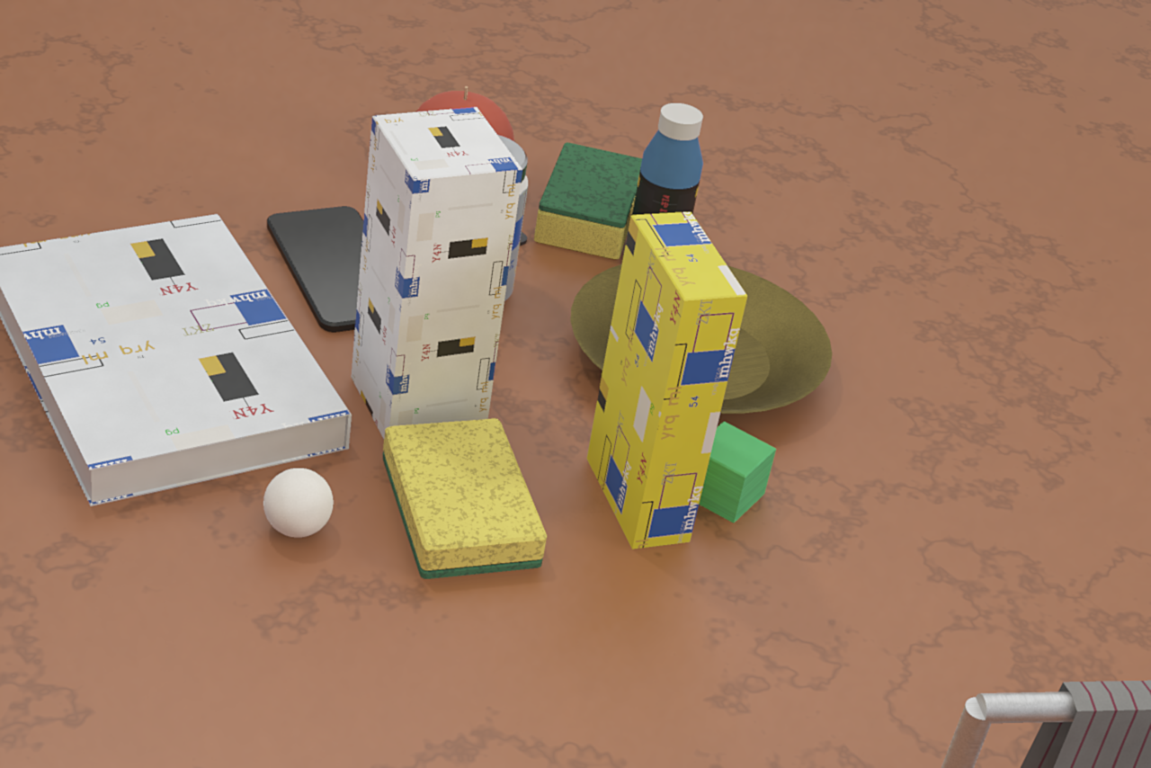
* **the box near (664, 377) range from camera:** 102.5 cm.
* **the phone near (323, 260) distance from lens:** 128.3 cm.
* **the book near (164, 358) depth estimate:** 113.6 cm.
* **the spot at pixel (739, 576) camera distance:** 109.0 cm.
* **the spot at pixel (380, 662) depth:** 99.4 cm.
